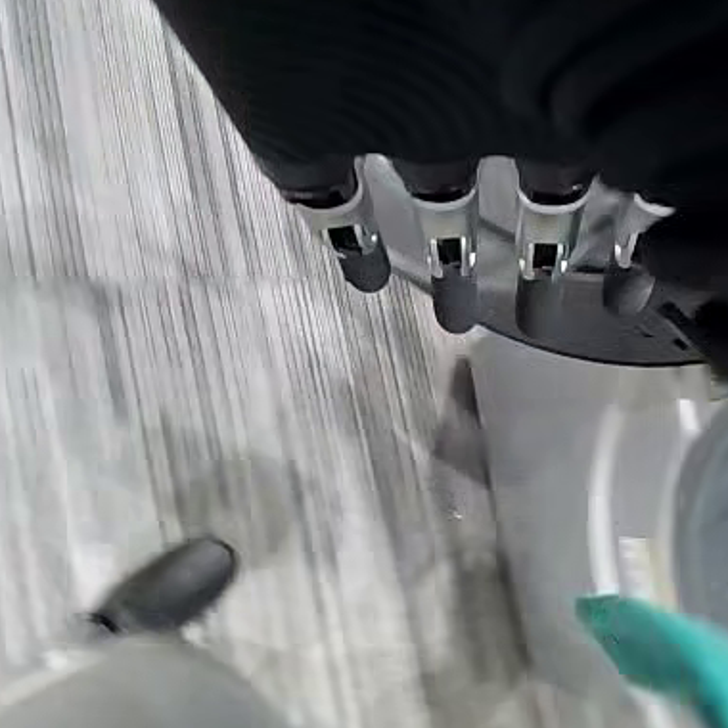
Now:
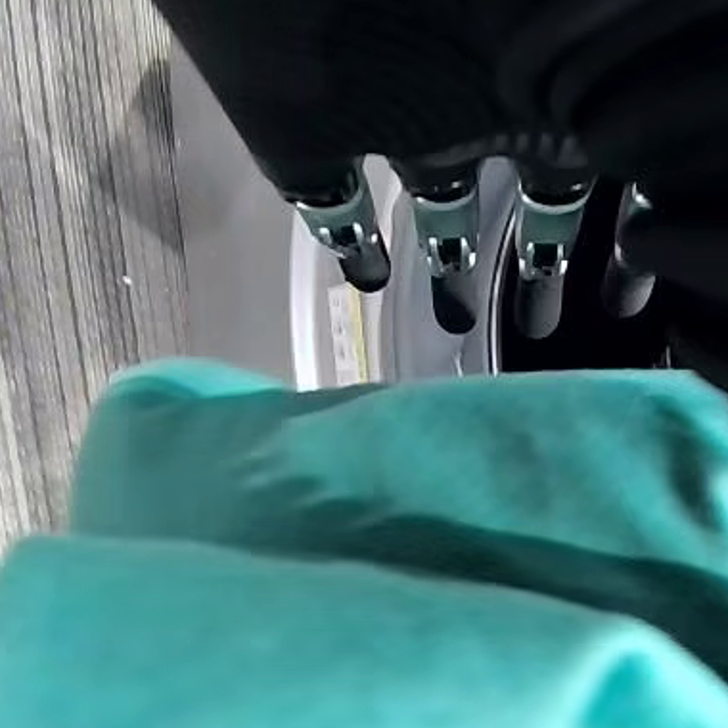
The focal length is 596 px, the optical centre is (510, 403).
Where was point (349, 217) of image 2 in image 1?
on the gripper
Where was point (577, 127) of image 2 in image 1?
on the gripper
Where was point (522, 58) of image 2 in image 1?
on the gripper
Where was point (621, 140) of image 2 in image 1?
on the gripper
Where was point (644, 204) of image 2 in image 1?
on the gripper
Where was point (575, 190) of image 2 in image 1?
on the gripper
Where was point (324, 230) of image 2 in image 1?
on the gripper
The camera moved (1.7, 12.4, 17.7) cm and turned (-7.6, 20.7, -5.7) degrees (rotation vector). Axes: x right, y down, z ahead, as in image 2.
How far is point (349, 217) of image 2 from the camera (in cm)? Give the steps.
Match in image 1: it moves with the camera, so can't triangulate
Estimated depth: about 13.6 cm
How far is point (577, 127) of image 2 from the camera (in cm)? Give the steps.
Match in image 1: it moves with the camera, so can't triangulate
Estimated depth: about 6.7 cm
